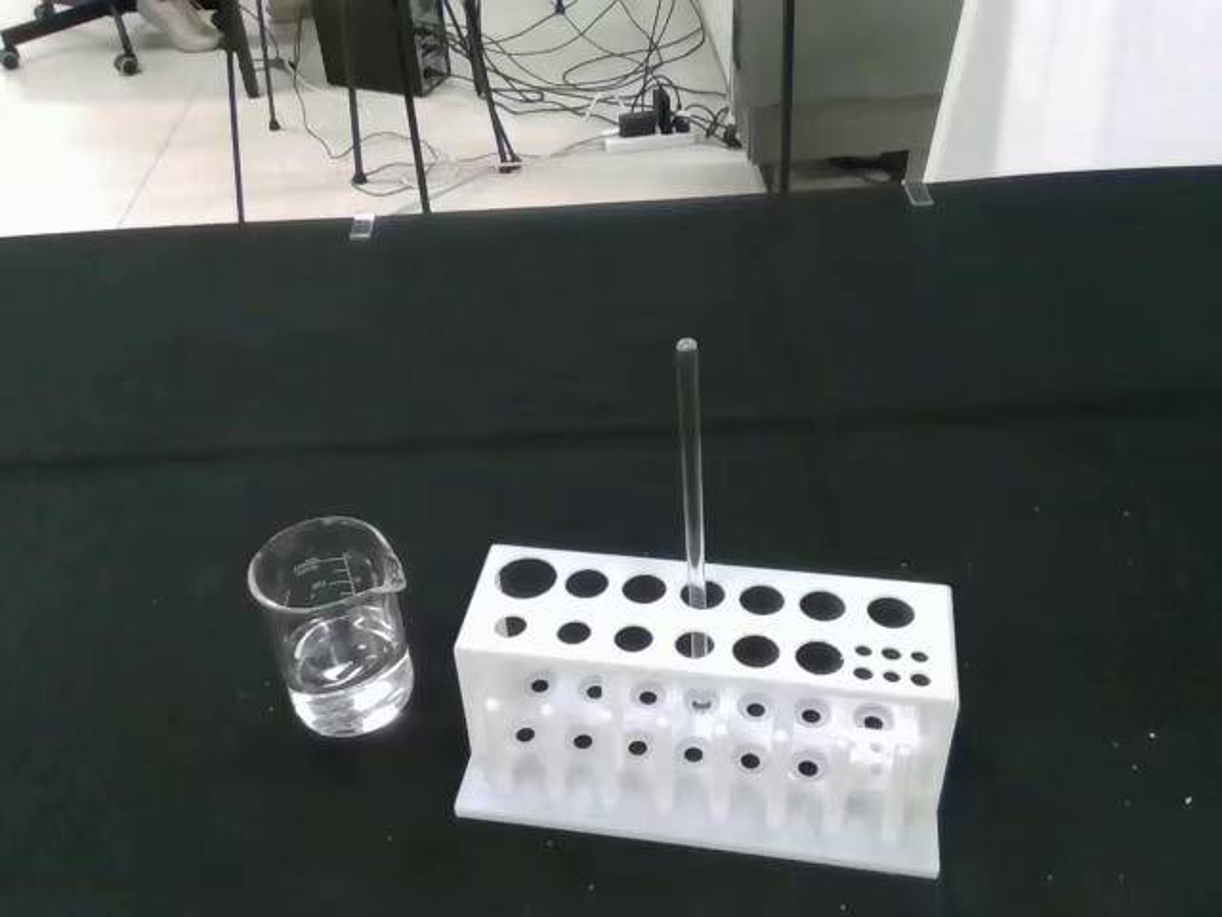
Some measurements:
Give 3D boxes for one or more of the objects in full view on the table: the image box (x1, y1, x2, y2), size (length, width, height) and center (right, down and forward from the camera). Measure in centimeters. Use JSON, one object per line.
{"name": "glass beaker", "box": [248, 518, 414, 736], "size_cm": [6.9, 6.7, 9.8], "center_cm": [-14.1, 8.8, 60.5]}

